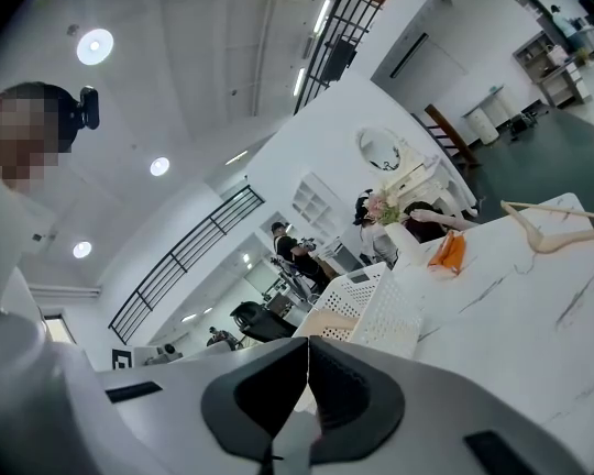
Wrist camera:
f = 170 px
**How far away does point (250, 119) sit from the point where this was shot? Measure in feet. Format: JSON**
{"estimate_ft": 19.1}

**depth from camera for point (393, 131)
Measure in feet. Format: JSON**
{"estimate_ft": 5.0}

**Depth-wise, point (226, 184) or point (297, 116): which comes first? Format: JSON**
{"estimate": "point (297, 116)"}

